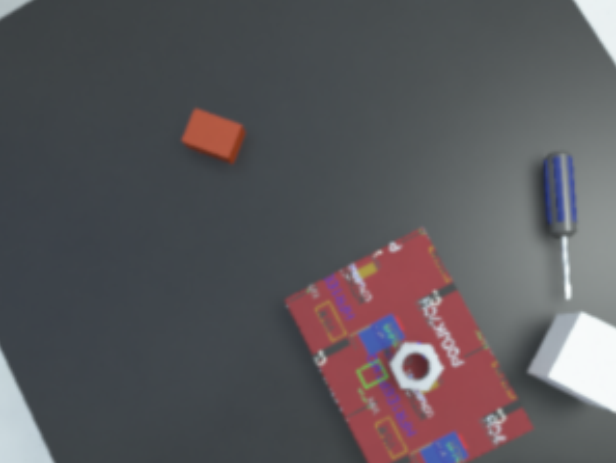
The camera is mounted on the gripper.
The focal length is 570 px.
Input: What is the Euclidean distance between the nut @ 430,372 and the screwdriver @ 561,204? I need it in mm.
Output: ~160 mm.
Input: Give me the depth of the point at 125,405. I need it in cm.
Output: ~45.6 cm.
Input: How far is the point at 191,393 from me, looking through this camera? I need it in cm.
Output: ~45.2 cm.
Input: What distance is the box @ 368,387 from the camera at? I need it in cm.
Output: ~42.0 cm.
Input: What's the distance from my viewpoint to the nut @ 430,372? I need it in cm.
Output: ~40.1 cm.
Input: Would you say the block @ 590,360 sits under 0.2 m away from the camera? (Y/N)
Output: N.
